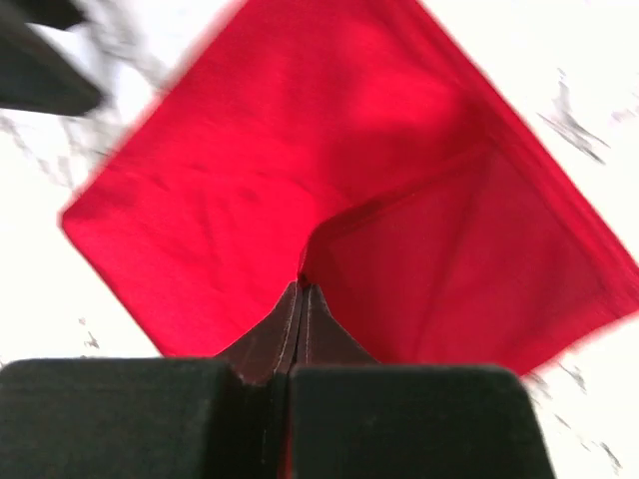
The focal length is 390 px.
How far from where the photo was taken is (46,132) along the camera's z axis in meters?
0.25

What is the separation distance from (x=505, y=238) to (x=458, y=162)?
4.2 centimetres

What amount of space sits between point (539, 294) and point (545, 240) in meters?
0.03

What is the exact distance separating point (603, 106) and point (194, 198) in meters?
0.20

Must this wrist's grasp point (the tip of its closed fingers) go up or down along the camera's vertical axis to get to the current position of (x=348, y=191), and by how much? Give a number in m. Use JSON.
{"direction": "up", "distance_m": 0.046}

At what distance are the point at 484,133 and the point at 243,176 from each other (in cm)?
12.3

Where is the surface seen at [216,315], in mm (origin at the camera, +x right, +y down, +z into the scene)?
(-64, 43, 236)

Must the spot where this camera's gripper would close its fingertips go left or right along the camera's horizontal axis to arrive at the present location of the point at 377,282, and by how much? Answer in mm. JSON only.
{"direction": "right", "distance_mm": 34}

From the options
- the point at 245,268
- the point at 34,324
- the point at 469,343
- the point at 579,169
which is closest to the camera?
the point at 579,169

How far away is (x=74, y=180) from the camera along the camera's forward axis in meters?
0.25

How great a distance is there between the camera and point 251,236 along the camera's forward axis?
21.9 centimetres

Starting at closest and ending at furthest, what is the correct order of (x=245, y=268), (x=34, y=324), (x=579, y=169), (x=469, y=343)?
(x=579, y=169) → (x=469, y=343) → (x=245, y=268) → (x=34, y=324)

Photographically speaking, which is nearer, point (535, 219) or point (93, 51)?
point (535, 219)

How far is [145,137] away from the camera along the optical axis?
225 millimetres

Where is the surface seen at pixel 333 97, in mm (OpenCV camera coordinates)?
(6, -72, 191)

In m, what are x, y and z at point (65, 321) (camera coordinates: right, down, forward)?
(-0.182, 0.055, 0.275)

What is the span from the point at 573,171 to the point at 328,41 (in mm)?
128

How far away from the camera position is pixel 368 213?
0.20 m

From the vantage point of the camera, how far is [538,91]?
171 millimetres

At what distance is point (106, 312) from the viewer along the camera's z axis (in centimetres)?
26.3

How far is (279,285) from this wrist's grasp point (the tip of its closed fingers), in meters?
0.07

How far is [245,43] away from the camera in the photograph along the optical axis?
0.20 m

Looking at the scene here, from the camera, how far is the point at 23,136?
253mm

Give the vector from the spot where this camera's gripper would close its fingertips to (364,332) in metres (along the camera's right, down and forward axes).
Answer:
(0.028, 0.026, 0.050)

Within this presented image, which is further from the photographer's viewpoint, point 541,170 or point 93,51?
point 93,51

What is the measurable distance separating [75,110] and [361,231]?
0.437 ft

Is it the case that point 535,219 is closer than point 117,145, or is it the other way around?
point 535,219
